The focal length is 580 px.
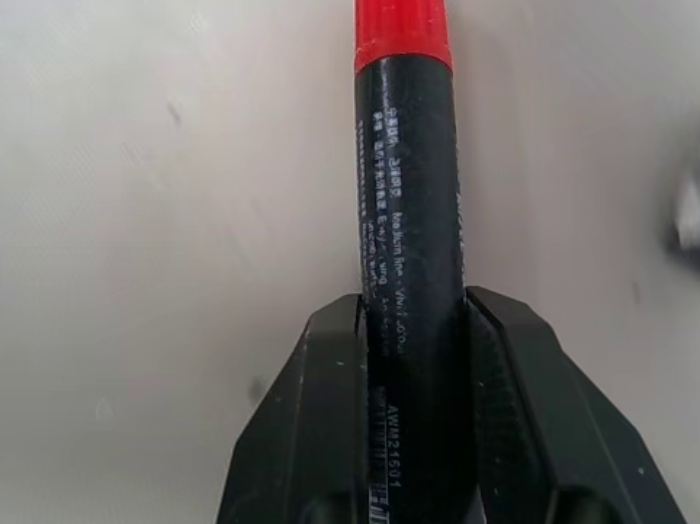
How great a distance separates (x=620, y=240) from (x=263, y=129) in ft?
0.23

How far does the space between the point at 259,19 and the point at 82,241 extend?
2.27 inches

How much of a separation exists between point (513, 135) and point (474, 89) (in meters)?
0.01

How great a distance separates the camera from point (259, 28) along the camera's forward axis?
0.12 metres

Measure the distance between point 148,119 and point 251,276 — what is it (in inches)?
1.58

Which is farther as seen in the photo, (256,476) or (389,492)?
(389,492)

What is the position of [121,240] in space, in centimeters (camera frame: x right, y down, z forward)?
(-4.3, -0.4, 10.8)

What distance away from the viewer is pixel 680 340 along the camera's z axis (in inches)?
3.80

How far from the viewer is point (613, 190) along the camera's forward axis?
4.10 inches

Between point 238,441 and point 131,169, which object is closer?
point 238,441

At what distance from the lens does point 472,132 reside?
11.0 centimetres

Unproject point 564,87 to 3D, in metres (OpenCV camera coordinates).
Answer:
(0.042, -0.034, 0.110)

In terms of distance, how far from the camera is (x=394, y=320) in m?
0.09

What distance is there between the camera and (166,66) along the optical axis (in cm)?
11.8

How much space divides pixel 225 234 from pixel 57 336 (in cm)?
3.5

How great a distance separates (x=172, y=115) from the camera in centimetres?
11.5

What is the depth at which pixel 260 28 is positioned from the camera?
11.9 centimetres

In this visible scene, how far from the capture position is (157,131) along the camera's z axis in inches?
4.49

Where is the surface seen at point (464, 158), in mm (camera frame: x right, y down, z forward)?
(22, -20, 109)

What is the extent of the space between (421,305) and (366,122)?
32 mm

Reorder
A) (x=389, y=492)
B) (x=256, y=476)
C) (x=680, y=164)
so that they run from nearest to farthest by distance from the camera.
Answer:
(x=256, y=476)
(x=389, y=492)
(x=680, y=164)

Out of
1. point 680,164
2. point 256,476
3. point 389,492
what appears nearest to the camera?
point 256,476

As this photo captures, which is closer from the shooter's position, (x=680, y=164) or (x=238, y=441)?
(x=238, y=441)
